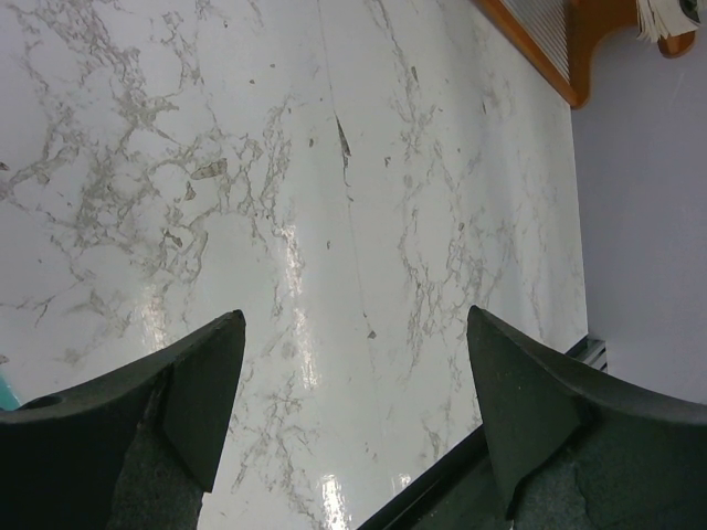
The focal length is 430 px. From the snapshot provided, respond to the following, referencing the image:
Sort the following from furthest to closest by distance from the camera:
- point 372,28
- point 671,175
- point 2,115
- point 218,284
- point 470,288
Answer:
1. point 671,175
2. point 470,288
3. point 372,28
4. point 218,284
5. point 2,115

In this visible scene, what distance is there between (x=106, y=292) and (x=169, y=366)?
0.167 m

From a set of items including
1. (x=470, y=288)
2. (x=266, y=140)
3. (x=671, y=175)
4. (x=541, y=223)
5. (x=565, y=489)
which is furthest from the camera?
(x=671, y=175)

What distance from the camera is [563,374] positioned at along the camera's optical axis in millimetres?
89

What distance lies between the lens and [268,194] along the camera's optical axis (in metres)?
0.303

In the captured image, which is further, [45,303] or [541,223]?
[541,223]

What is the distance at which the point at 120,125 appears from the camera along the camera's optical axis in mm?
237

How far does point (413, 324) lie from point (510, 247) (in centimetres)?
20.9

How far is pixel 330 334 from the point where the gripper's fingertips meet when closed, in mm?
195

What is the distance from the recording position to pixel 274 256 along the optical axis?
12.01 inches

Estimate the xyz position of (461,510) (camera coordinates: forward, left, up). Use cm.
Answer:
(45.9, -10.9, -26.1)

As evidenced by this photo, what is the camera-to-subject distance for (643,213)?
700mm

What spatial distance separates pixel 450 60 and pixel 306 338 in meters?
0.333

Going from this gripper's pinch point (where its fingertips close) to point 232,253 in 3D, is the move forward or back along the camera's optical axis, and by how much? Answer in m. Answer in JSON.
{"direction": "forward", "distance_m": 0.133}

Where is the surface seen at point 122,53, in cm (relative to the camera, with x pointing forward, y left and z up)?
(23.7, 13.2, 11.8)

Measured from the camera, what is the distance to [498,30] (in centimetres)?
53.0

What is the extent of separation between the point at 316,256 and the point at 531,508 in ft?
0.834

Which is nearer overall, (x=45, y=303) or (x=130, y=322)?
(x=45, y=303)

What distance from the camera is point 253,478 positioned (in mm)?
292

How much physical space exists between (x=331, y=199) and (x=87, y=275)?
6.99 inches

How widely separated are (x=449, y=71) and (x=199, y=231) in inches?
12.89

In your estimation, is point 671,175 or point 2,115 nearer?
point 2,115

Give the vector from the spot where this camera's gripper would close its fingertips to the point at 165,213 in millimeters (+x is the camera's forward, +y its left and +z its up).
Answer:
(104, 113, 50)

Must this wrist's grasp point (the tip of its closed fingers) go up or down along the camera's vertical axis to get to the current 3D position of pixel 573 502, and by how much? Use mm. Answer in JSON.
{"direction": "down", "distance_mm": 24}

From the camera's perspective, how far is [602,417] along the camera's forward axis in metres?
0.067

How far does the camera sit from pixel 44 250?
0.698ft

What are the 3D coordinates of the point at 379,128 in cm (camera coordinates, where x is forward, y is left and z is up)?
(38.1, -1.7, 12.2)
